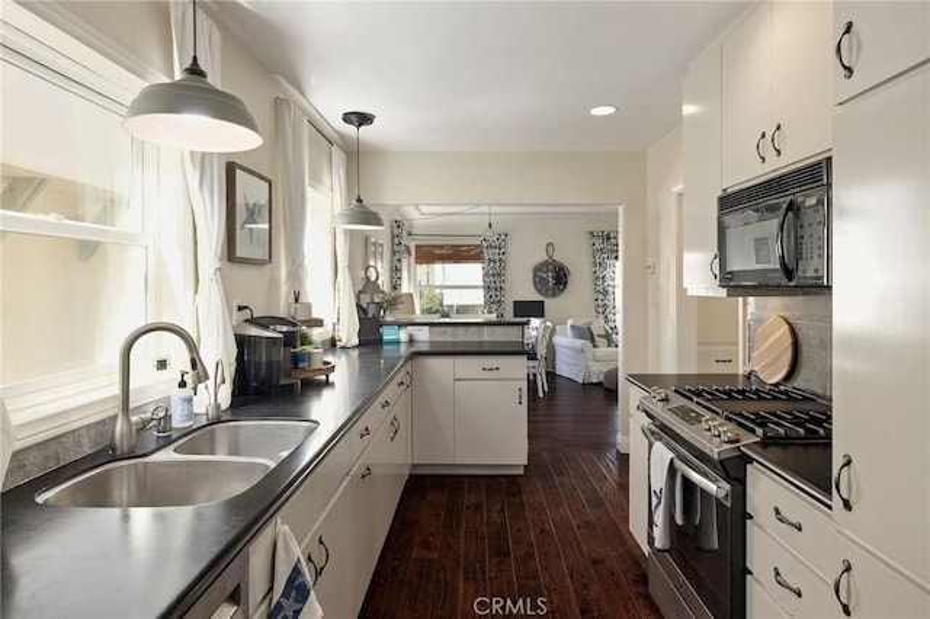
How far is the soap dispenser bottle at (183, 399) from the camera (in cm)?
175.2
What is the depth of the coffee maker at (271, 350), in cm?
227.1
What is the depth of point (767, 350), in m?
2.34
